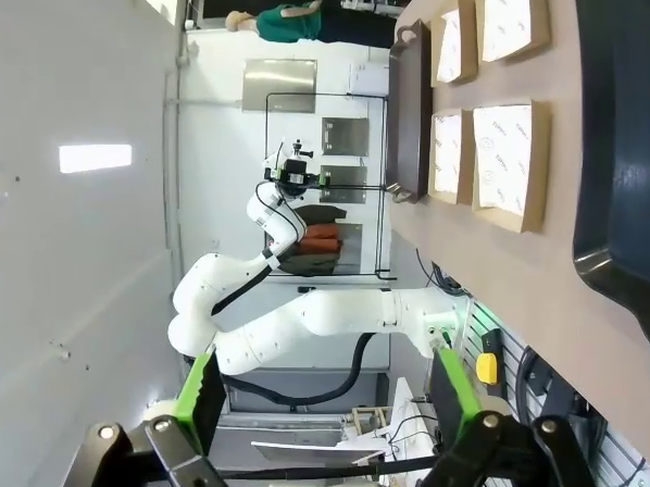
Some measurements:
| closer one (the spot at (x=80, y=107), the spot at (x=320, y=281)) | the spot at (x=80, y=107) |
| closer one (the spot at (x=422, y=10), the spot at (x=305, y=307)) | the spot at (x=422, y=10) |
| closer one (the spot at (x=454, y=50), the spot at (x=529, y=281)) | the spot at (x=529, y=281) |
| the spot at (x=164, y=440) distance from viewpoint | 8.4 cm |
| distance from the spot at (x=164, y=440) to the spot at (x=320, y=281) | 440.6 cm |
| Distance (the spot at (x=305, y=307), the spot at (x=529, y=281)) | 59.6 cm |
